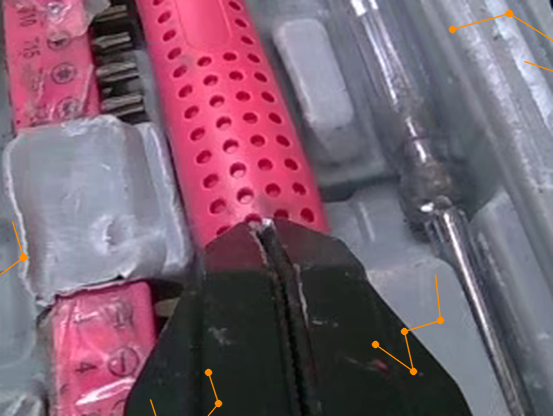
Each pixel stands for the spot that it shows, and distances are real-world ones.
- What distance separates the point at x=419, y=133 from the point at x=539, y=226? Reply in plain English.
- distance from the point at x=419, y=133 to the point at x=539, y=226 is roughly 24 mm
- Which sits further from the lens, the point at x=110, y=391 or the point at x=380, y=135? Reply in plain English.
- Of the point at x=380, y=135 and the point at x=110, y=391, the one with the larger depth is the point at x=380, y=135.
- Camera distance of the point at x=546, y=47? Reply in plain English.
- The camera's distance to the point at x=546, y=47 comes out to 117 mm.
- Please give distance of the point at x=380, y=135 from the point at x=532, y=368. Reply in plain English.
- Straight-line distance, the point at x=380, y=135 to the point at x=532, y=368: 44 mm.
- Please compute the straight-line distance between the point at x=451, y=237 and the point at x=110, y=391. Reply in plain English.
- The straight-line distance between the point at x=451, y=237 and the point at x=110, y=391 is 56 mm.
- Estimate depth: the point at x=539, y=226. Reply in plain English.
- In this image, the depth of the point at x=539, y=226 is roughly 105 mm.
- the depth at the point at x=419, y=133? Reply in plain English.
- Measured from the camera, the point at x=419, y=133 is 117 mm away.
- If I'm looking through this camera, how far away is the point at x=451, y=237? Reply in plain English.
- The z-distance from the camera to the point at x=451, y=237 is 109 mm.
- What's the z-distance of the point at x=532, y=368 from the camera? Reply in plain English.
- The camera's distance to the point at x=532, y=368 comes out to 100 mm.
